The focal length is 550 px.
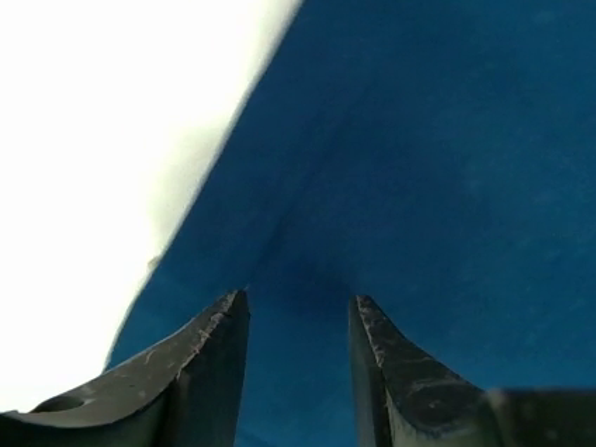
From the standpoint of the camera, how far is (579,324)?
146mm

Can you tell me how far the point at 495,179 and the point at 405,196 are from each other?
0.076 feet

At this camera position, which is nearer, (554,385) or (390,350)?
(390,350)

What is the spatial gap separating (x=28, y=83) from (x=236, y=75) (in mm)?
64

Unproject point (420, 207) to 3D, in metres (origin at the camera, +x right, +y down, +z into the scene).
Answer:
(0.033, -0.004, 0.146)

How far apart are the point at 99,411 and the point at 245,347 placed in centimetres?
8.8

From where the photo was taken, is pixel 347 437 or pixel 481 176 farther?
pixel 347 437

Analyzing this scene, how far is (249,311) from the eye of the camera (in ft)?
0.548

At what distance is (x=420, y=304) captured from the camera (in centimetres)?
15.5

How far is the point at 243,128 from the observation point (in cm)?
15.1

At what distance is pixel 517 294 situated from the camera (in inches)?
5.80

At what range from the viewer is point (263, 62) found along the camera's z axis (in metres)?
0.145

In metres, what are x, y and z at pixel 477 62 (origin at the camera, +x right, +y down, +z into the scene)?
(0.043, -0.039, 0.132)

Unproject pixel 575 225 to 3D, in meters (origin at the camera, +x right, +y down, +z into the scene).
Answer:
(0.071, 0.001, 0.138)

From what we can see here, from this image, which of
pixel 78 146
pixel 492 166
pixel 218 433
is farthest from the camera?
pixel 78 146

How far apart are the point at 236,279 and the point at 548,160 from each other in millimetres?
92

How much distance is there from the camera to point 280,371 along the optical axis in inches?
6.83

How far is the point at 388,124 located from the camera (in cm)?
14.2

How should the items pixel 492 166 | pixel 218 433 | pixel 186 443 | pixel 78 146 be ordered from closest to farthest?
1. pixel 186 443
2. pixel 218 433
3. pixel 492 166
4. pixel 78 146

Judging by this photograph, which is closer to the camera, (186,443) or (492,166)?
(186,443)

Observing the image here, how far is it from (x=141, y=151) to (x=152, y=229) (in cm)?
2.4

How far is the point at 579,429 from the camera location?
0.032 metres

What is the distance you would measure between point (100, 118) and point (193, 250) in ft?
0.152
